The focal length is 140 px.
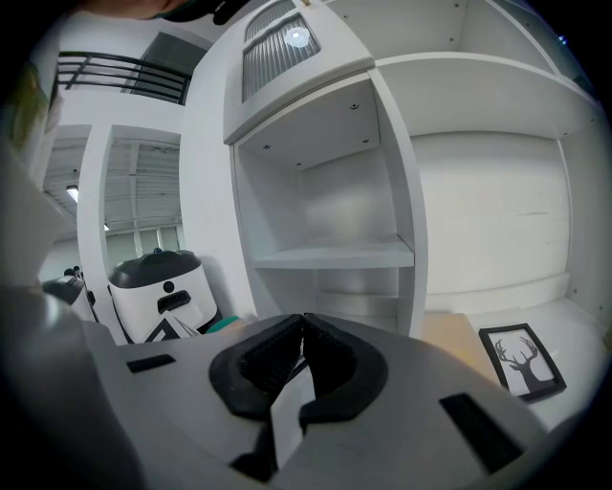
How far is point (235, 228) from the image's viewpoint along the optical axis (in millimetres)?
669

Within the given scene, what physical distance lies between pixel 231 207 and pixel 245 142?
19.70 inches

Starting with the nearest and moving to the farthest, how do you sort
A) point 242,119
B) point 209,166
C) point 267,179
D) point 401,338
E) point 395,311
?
point 401,338, point 242,119, point 267,179, point 395,311, point 209,166

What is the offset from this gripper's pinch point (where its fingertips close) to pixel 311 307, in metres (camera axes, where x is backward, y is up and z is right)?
(-0.331, -0.155, 0.025)

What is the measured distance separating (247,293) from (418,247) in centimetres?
76.7

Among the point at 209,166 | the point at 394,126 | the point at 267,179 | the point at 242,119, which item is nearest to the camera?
the point at 394,126

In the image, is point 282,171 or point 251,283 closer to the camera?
point 251,283

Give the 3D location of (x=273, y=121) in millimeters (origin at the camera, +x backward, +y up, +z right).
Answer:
(-195, 203, -54)

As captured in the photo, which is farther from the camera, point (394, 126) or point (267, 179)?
point (267, 179)

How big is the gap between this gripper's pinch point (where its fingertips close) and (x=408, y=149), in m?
0.193

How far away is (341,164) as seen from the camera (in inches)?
14.90

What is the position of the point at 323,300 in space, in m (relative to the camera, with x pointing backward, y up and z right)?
(-0.470, -0.196, 0.062)

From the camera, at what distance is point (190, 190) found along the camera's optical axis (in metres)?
0.954

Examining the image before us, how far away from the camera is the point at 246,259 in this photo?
0.900ft

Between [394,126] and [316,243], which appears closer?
[394,126]

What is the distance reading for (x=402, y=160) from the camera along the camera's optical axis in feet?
0.418

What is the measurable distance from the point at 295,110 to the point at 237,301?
914mm

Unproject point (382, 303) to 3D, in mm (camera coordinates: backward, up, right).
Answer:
(-371, -178, 225)

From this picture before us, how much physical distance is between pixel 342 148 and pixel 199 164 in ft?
3.472

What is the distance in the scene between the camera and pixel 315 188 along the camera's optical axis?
0.432 m

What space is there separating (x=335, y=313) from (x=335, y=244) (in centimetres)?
26.9

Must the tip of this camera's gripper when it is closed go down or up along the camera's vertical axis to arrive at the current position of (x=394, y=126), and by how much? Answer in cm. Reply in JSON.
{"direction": "up", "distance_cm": 18.3}

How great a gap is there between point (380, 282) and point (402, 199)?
27.9 centimetres

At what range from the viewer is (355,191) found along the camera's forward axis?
37.6cm

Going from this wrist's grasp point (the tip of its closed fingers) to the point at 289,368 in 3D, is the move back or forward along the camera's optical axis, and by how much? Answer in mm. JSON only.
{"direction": "back", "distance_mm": 23}

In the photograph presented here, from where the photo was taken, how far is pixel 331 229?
43.0cm

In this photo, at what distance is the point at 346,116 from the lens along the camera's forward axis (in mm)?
199
